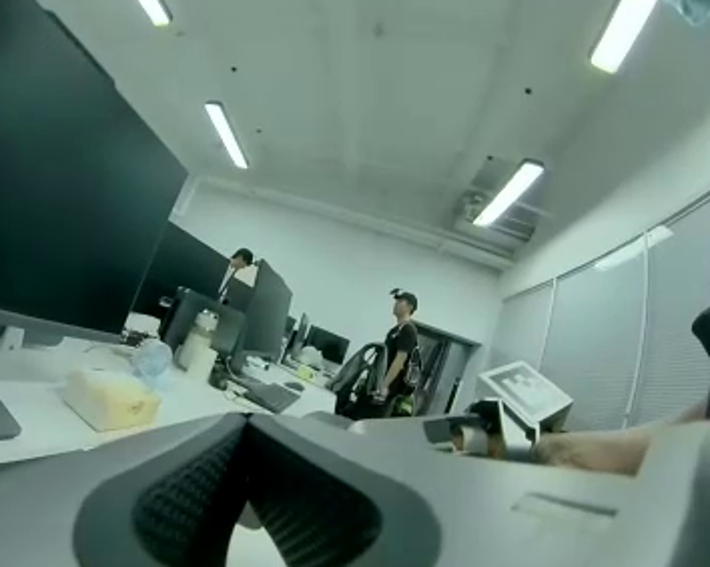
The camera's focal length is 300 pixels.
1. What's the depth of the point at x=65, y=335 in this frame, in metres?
~0.261 m
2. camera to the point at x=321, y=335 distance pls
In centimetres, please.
~390.2 cm
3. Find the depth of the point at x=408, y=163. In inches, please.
~156.9 in
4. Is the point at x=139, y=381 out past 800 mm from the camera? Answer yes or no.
no
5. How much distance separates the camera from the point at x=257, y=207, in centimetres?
~449.8 cm
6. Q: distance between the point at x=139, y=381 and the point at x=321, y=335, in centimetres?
~352.8 cm
